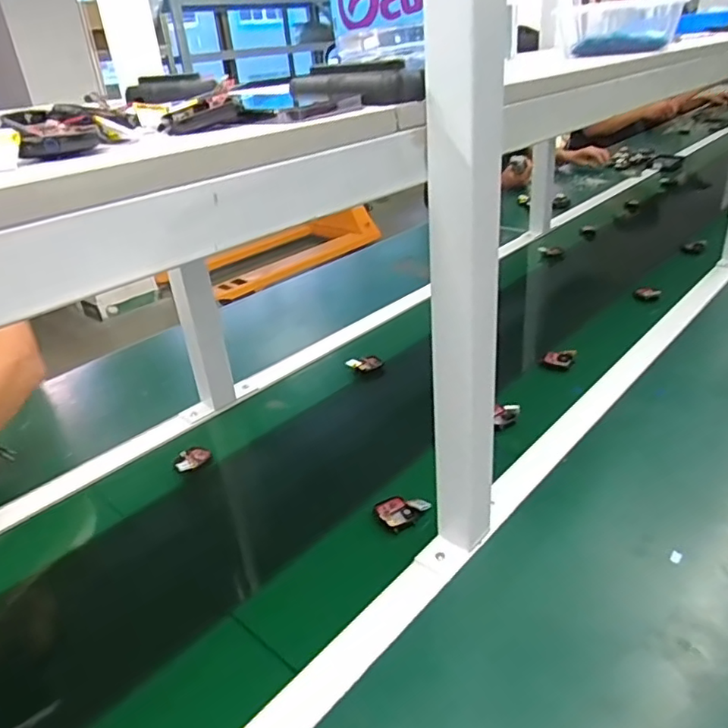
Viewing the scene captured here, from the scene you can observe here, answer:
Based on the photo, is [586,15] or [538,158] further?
[538,158]

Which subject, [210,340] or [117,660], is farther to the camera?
[117,660]

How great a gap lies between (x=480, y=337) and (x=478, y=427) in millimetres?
87

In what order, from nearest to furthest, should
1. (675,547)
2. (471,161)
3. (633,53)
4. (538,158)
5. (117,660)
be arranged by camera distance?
(471,161) → (675,547) → (633,53) → (117,660) → (538,158)

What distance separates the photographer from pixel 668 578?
20.77 inches

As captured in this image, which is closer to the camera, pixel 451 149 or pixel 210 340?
pixel 451 149

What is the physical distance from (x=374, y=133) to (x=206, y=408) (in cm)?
55.2

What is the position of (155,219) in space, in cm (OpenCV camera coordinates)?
(-10.4, -7.2, 28.9)

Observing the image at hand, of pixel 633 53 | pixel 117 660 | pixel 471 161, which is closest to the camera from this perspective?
pixel 471 161

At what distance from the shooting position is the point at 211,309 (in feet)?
2.577

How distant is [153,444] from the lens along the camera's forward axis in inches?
31.33

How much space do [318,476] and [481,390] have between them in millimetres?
467

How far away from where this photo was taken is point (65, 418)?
1327 mm

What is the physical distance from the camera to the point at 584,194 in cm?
166.4

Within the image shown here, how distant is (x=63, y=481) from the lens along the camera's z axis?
72.3cm

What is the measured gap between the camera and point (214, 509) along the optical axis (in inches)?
49.93

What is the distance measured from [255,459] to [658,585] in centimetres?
56.8

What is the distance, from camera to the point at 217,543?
1.273m

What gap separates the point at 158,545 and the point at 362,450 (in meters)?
0.598

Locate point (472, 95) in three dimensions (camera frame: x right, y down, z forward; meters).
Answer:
(0.071, -0.176, 0.380)

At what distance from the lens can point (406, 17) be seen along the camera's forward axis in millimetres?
421

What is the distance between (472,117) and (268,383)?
567mm

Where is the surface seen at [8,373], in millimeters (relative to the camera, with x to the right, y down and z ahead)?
(-445, 12, 726)
